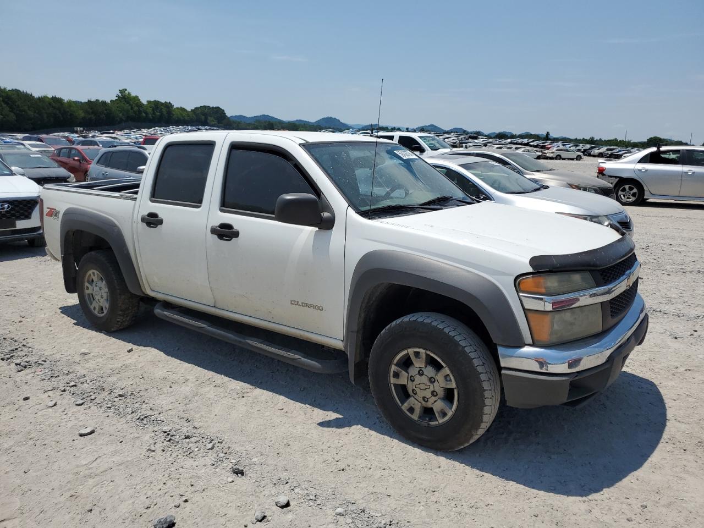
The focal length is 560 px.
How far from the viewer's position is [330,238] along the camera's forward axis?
363 centimetres

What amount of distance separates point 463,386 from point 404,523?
0.77m

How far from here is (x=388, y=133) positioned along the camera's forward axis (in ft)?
52.8

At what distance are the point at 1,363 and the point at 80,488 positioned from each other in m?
2.27

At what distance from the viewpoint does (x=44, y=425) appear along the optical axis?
3.71 metres

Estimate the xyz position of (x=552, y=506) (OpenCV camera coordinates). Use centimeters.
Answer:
(103, 124, 290)

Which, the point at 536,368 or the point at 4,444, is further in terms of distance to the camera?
the point at 4,444

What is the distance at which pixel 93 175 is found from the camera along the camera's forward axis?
13.8 meters

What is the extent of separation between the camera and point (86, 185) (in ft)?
20.7

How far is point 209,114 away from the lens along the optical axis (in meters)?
29.1

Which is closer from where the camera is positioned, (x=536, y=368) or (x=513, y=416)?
(x=536, y=368)

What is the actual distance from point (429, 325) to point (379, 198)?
106 centimetres

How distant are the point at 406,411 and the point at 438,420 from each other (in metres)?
0.20

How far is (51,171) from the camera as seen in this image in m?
13.9

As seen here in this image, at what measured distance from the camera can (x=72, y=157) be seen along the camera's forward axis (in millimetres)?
17797

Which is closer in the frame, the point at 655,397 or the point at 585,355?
the point at 585,355

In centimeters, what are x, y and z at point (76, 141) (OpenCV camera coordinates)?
(-1438, -639, 2948)

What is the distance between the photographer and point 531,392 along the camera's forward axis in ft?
9.84

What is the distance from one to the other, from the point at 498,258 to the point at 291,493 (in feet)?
5.48

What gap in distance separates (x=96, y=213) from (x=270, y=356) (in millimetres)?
2346

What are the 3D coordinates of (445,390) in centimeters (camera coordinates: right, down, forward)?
(54, 73, 326)
